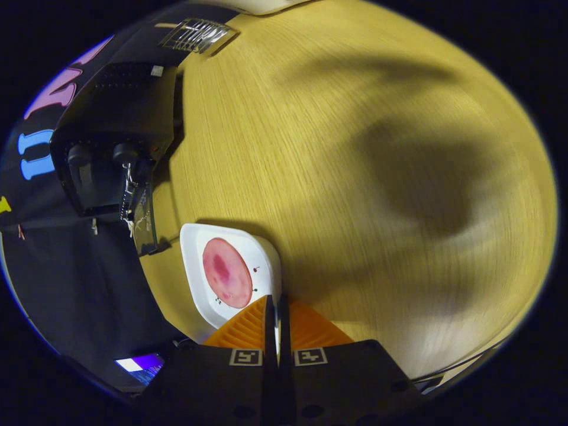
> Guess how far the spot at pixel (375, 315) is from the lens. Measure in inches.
5 inches
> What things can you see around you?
I can see a wooden table, a white dish with a pink round thing in it, a black device-like object, a dark surface with colourful letter-like shapes, and my own gripper with orange fingers.
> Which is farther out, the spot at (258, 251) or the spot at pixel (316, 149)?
The spot at (258, 251)
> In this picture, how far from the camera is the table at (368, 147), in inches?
4 inches
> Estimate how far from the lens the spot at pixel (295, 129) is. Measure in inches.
5 inches
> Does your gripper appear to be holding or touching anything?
The orange fingers are right at the edge of a white dish and may be touching it, but I can't tell for sure whether they're gripping it.
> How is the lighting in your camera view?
The tabletop is fairly well lit with some soft shadows on it, while the wide-angle view is dark around its rounded edges.
